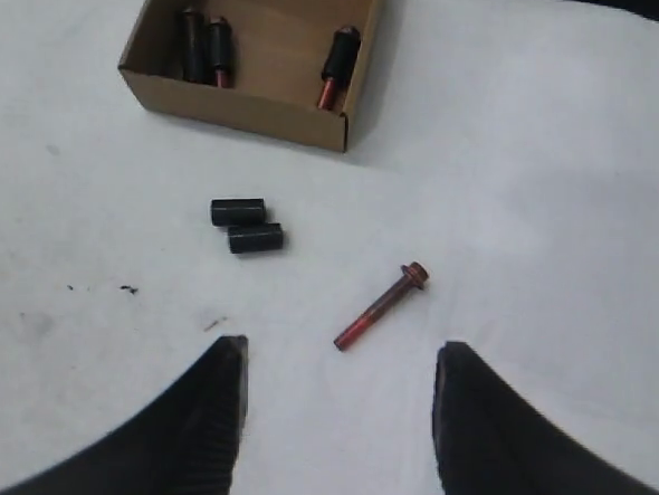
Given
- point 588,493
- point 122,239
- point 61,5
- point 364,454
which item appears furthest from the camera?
point 61,5

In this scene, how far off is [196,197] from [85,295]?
0.095 metres

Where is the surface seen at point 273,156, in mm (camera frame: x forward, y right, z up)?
(394, -40, 64)

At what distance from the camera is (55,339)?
1.178 feet

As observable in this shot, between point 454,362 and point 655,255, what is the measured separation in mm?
323

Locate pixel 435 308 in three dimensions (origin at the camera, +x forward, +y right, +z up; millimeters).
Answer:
(357, 68, -39)

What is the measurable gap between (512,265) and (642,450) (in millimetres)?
130

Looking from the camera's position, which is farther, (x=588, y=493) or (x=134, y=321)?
(x=134, y=321)

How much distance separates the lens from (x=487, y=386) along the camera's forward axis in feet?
0.308

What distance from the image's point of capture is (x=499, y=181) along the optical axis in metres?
0.383

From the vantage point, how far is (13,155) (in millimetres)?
399

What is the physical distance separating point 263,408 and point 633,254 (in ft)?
0.849

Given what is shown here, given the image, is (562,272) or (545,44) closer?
(562,272)

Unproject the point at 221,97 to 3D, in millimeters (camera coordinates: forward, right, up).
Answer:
(367, -71, 99)

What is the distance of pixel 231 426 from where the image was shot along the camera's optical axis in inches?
4.12

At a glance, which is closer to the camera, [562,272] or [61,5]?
[562,272]

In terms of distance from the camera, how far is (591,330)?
34.9cm

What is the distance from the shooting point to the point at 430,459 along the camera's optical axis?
0.328 meters

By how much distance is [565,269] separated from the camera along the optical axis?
362 millimetres

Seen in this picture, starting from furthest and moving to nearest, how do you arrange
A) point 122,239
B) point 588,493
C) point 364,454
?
point 122,239, point 364,454, point 588,493

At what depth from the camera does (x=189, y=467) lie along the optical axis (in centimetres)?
8.1

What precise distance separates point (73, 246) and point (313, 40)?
226 mm

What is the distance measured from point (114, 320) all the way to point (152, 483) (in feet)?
1.033
